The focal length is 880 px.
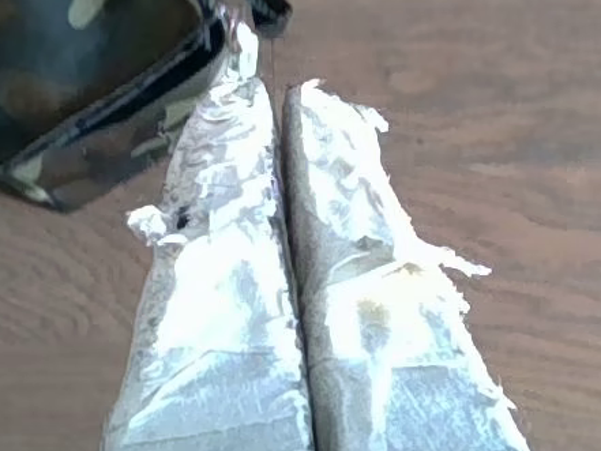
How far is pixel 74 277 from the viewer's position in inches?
26.42

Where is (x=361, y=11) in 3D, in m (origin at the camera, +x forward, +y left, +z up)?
(0.720, -0.048, 0.176)

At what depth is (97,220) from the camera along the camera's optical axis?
67.9 cm

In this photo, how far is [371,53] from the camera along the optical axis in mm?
714

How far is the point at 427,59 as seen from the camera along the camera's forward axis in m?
0.716

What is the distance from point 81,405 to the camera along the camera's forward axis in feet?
2.162

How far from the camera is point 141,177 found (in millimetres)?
680

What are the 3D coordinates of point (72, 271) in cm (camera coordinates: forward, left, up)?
(67.2, 17.8, -3.6)

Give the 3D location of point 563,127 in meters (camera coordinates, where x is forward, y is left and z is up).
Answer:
(0.712, -0.203, 0.078)

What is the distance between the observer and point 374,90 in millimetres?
707

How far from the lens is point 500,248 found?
27.34 inches

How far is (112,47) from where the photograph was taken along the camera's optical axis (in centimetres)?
53.1
